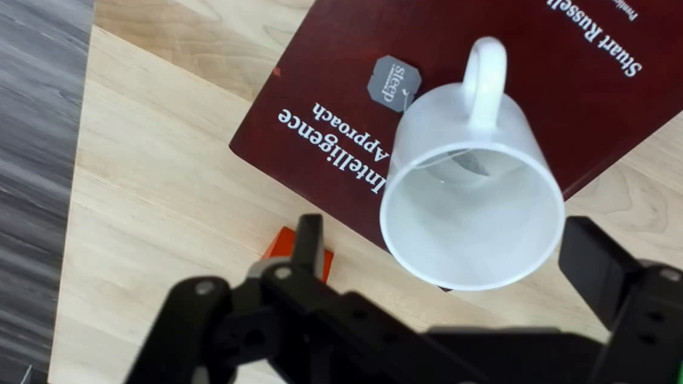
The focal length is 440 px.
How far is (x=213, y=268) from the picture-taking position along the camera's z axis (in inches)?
16.37

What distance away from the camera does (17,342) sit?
225.6 cm

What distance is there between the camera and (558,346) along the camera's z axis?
0.091m

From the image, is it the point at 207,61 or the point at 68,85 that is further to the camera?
the point at 68,85

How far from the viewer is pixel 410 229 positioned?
0.733 ft

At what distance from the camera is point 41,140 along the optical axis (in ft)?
5.115

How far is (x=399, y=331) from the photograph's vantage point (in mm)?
87

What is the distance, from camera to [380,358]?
8.0 centimetres

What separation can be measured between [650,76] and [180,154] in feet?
1.043

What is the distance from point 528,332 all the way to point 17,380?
3.098 metres

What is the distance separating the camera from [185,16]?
293 millimetres

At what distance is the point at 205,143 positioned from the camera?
0.343 m

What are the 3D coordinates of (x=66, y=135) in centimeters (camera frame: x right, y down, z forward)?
(-92.9, -19.0, 153.4)

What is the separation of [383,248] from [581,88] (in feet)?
0.529

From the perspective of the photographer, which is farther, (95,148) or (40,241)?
(40,241)

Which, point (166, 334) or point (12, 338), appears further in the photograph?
point (12, 338)

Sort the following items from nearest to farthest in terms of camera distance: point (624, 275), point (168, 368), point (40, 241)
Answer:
point (168, 368) < point (624, 275) < point (40, 241)

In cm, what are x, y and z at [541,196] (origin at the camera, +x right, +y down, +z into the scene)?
(9.0, 0.2, 19.5)

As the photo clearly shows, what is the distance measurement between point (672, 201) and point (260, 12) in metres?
0.311

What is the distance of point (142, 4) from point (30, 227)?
1879 millimetres

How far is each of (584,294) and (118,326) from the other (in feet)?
1.581

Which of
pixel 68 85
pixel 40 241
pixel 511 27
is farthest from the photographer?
pixel 40 241

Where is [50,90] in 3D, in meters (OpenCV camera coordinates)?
(-0.924, -0.325, 1.446)
